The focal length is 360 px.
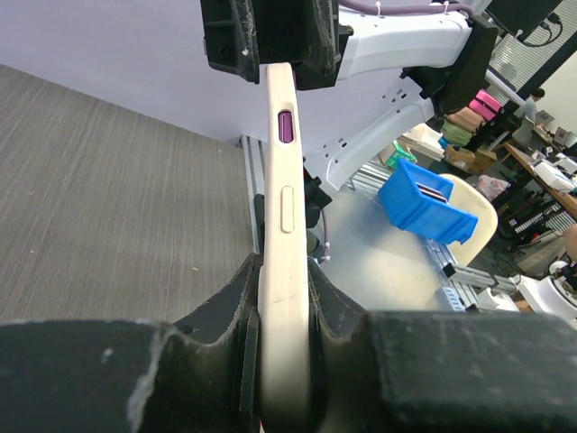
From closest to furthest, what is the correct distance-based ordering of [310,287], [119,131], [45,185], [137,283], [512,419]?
1. [512,419]
2. [310,287]
3. [137,283]
4. [45,185]
5. [119,131]

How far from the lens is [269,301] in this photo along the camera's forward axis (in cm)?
8.5

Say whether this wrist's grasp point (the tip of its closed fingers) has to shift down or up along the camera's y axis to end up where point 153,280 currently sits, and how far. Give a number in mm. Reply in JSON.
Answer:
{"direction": "down", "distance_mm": 62}

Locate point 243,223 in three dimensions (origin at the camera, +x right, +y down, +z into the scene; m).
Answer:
(-0.079, 0.008, 0.619)

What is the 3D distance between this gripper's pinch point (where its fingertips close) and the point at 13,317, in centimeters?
34.8

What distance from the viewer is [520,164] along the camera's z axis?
8.930 ft

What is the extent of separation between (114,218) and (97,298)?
128 millimetres

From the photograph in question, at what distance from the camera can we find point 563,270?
0.89 meters

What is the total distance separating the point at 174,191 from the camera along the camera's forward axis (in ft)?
1.93

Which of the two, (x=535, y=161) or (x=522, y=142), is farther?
(x=522, y=142)

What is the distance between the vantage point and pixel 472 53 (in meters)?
0.41

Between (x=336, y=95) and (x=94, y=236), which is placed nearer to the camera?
(x=94, y=236)

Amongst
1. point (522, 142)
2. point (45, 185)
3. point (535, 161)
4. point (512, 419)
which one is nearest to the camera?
point (512, 419)

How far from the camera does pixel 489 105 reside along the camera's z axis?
4176mm

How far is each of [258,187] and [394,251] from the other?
13.47 inches

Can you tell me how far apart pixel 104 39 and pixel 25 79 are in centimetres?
14.8

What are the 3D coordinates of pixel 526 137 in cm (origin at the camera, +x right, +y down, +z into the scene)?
(368.2, -125.2, 542.5)

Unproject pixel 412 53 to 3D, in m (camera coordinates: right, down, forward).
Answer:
(0.138, -0.185, 0.394)

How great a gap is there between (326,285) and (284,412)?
0.04 m

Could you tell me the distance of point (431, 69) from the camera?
1.457ft

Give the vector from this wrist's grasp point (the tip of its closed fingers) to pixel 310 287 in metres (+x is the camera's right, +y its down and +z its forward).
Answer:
(0.010, 0.002, -0.046)

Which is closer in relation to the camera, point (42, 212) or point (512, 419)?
point (512, 419)

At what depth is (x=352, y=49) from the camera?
0.34 m

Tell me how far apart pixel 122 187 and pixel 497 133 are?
4781 millimetres

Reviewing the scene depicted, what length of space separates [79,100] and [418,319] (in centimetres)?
74.3

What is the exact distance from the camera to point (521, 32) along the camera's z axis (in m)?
0.80

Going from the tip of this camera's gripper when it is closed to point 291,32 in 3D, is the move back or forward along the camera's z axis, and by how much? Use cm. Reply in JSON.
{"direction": "forward", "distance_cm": 7.3}
